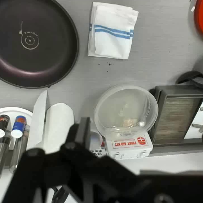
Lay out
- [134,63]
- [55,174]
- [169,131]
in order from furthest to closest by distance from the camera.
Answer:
[169,131] → [134,63] → [55,174]

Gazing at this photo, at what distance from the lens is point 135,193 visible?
0.246 ft

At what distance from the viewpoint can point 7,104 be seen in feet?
2.667

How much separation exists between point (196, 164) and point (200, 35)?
0.591 metres

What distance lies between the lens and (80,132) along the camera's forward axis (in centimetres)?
13.1

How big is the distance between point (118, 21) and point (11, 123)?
0.581 meters

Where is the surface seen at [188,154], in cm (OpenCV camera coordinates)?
(43.2, 26.4, 101.4)

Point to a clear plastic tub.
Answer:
(126,89)

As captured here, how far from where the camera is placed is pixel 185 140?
3.150 feet

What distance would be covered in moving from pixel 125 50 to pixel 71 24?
8.04 inches

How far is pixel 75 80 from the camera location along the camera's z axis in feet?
2.600

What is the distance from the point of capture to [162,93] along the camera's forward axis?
807mm

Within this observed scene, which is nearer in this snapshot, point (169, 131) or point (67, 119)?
point (67, 119)

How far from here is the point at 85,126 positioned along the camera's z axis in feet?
0.454

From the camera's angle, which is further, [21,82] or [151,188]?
[21,82]

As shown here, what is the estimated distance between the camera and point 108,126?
88.4 cm

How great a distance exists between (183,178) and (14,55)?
726mm

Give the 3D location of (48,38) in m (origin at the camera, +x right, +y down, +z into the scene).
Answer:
(-0.177, -0.212, 0.696)
